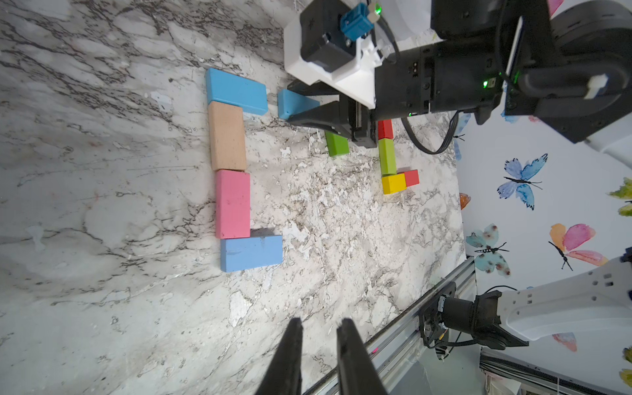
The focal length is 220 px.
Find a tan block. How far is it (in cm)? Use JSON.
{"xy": [227, 130], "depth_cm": 21.4}
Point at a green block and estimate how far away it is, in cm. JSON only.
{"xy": [385, 144], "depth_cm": 39.8}
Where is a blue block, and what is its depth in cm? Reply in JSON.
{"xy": [233, 89], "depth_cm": 22.1}
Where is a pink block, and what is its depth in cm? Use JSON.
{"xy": [231, 181], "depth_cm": 20.9}
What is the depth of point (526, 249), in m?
0.636
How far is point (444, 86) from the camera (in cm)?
17.8
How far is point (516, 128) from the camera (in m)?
0.641
